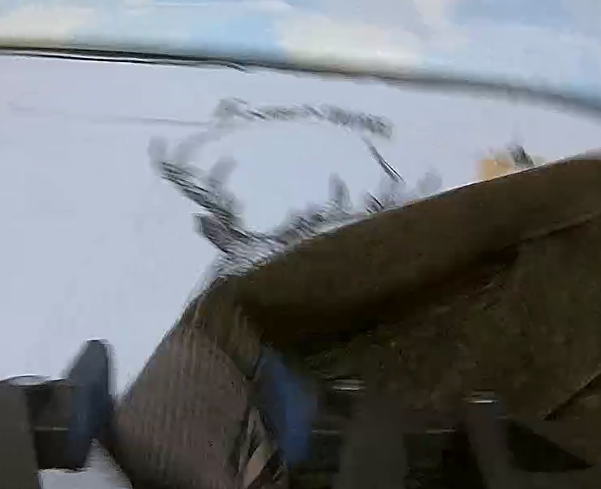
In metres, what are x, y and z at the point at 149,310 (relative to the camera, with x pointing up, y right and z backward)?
(-0.038, -0.084, -0.331)

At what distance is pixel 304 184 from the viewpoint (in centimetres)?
40.0

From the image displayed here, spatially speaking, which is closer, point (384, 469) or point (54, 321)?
point (384, 469)

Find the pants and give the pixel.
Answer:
(573, 301)

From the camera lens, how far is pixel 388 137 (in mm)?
433

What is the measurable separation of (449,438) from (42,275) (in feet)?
1.035

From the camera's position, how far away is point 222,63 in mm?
515

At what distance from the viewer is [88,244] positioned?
1.210 ft

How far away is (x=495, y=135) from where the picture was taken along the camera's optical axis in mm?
430

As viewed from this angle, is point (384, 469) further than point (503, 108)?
No

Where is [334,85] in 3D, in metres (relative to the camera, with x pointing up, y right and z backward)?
(0.127, 0.029, -0.480)

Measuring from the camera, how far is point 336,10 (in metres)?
0.572

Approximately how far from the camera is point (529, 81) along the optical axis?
0.467 m

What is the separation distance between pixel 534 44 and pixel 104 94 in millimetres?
397

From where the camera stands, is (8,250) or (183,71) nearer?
(8,250)

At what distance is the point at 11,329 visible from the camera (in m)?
0.321

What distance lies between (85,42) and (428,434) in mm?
556

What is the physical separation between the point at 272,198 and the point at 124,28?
29.2 cm
